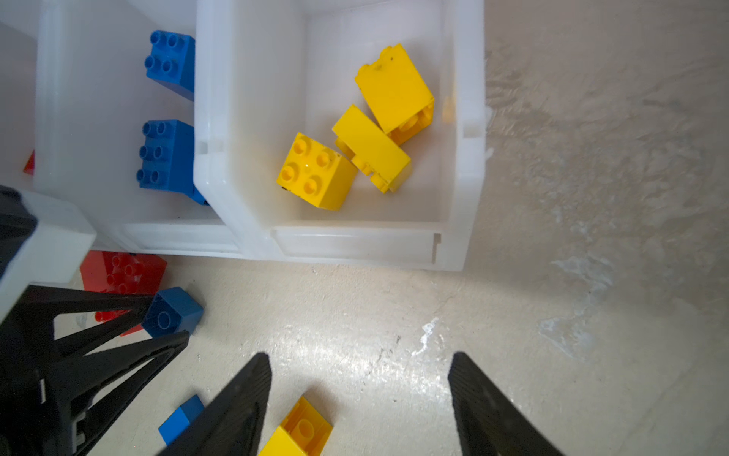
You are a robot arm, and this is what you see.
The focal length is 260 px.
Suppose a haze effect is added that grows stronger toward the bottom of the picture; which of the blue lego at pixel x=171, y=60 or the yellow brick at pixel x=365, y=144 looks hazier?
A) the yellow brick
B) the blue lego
A
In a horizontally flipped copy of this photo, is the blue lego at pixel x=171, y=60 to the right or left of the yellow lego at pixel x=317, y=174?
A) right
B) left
A
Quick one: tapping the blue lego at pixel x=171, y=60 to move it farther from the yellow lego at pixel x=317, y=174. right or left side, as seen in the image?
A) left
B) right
B
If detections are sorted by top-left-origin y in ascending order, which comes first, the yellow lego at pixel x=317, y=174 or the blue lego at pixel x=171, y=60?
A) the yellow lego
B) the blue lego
B
